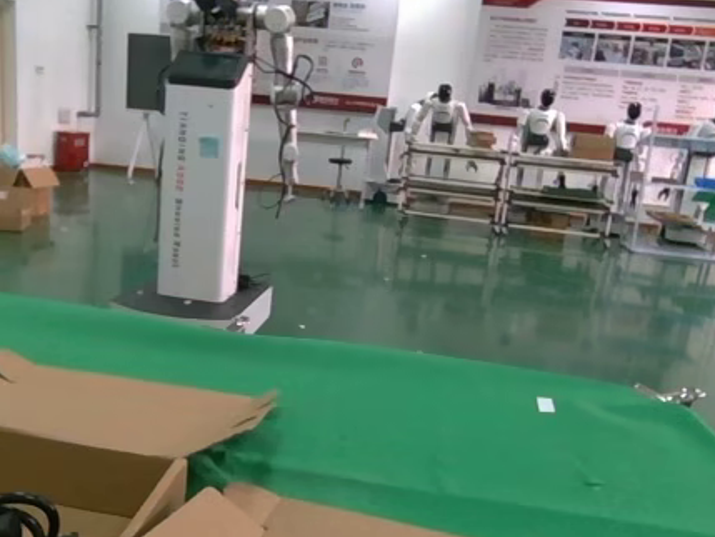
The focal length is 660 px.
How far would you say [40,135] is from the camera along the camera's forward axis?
6.526 m

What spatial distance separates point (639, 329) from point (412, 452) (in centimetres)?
354.0

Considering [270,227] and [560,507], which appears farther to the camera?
[270,227]

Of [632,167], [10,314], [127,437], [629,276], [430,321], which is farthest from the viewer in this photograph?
[632,167]

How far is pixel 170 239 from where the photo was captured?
2579 mm

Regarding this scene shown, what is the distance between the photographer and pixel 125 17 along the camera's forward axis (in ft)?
22.361

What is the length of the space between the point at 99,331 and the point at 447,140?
19.010ft

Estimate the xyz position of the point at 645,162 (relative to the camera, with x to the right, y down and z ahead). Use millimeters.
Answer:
(2528, -927, 5978)

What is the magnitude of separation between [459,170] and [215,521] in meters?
6.083

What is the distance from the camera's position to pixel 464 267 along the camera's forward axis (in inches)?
186.54

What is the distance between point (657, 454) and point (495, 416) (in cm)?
14.9

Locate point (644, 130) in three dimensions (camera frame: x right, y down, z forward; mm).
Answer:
(2543, -1220, 6056)

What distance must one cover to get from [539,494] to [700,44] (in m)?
6.857

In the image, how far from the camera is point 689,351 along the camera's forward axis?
3485mm

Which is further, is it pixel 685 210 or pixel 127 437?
pixel 685 210

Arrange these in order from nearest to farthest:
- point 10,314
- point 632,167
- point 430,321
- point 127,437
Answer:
point 127,437 < point 10,314 < point 430,321 < point 632,167

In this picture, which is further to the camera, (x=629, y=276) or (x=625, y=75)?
(x=625, y=75)

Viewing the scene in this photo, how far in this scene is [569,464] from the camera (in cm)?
58.6

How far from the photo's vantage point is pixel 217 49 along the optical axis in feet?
8.544

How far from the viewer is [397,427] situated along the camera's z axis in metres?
0.622

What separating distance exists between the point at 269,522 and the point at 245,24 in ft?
8.088

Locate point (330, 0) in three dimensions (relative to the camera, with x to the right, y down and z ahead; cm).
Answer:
(-27.1, -261.7, 648.8)

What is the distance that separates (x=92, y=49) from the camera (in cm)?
700.4
